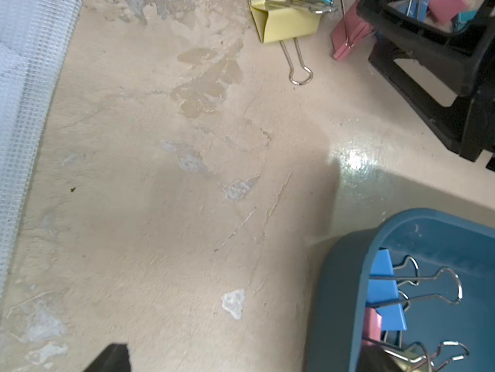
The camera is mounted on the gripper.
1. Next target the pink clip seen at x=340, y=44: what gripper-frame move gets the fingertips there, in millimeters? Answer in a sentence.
That's 75 mm right, 60 mm up and 213 mm forward.
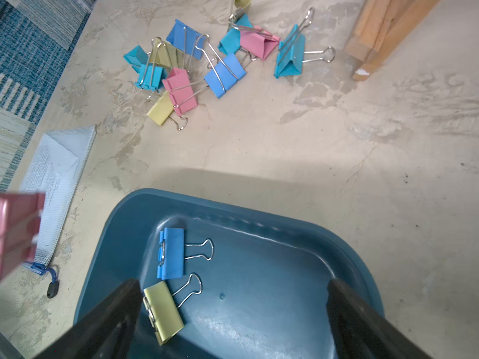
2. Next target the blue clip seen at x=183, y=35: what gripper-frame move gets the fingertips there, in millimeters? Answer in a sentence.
That's 76 mm left, 130 mm up and 293 mm forward.
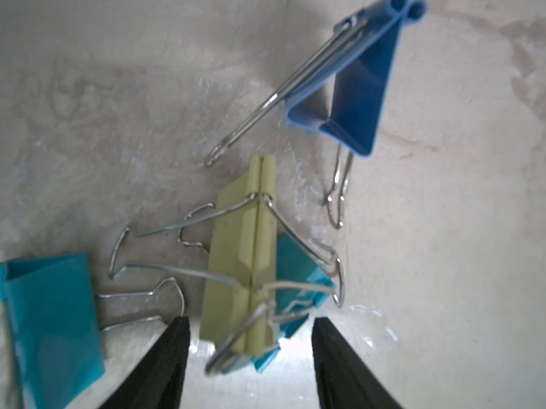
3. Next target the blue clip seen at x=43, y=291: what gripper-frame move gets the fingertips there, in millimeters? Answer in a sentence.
That's 74 mm left, 24 mm up and 4 mm back.
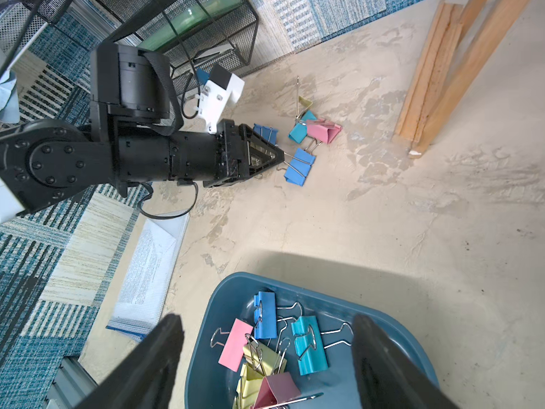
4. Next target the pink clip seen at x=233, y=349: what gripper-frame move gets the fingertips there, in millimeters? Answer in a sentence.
That's 42 mm left, 210 mm down and 126 mm forward.
